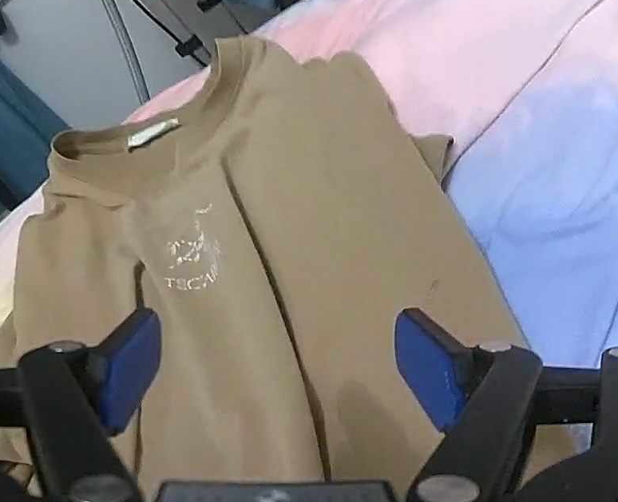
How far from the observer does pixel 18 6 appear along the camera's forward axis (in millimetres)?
1446

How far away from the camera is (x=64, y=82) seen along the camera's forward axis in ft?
5.296

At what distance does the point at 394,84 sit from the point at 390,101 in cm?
1.4

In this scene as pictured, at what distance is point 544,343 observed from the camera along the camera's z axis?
0.236 m

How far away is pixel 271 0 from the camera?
48.73 inches

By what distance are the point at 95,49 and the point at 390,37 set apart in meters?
1.413

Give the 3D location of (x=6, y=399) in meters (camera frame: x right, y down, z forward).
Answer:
(-0.047, 0.025, 0.083)

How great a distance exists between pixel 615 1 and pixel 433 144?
16.3 centimetres

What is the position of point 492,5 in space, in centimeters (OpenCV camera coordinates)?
(12.6, -16.2, 36.3)

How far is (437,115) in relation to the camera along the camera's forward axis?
34.3 centimetres

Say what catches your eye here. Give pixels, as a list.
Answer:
- tan T-shirt (267,243)

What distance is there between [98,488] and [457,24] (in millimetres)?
376

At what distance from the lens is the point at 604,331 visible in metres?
0.221

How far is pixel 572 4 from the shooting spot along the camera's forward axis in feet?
1.093

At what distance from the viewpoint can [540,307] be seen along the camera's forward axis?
24.7 centimetres
